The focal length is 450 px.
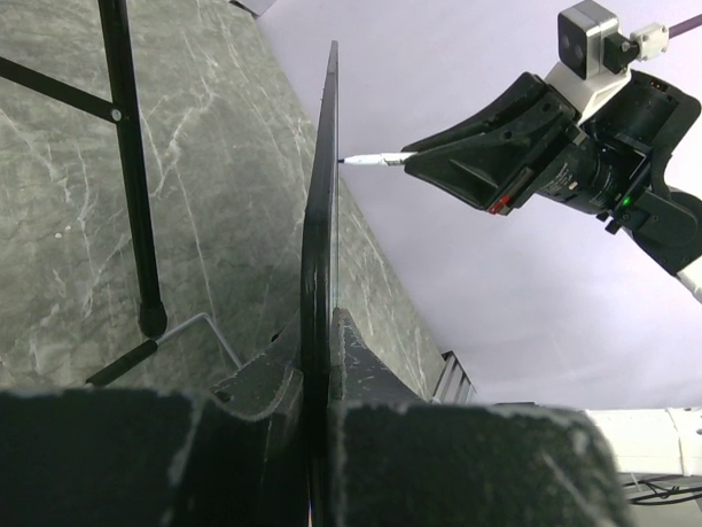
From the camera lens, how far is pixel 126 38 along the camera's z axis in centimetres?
23.4

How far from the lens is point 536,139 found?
34.0cm

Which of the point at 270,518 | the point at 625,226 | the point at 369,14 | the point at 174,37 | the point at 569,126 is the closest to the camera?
the point at 270,518

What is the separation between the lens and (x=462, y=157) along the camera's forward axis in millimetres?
356

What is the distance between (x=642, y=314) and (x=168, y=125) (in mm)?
713

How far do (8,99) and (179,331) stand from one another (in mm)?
210

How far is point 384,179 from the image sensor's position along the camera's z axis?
790mm

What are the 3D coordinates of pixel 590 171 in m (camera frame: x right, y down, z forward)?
(0.202, -0.078, 0.379)

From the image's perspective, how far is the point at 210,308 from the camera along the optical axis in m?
0.393

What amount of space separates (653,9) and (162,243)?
27.31 inches

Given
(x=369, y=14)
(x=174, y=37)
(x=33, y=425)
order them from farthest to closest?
(x=369, y=14) → (x=174, y=37) → (x=33, y=425)

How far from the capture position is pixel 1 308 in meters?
0.258

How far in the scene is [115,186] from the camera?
1.200 feet

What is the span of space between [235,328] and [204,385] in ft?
0.223

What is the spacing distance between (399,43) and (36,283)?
2.131 feet

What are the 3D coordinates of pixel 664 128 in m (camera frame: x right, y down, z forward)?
(0.253, -0.109, 0.361)

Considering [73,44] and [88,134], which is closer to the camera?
[88,134]

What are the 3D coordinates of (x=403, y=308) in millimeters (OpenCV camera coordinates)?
(86, 74, 741)

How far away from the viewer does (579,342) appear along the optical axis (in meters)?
0.734

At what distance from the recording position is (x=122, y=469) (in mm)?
31

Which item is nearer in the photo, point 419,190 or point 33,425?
point 33,425

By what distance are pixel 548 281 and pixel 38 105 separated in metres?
0.701
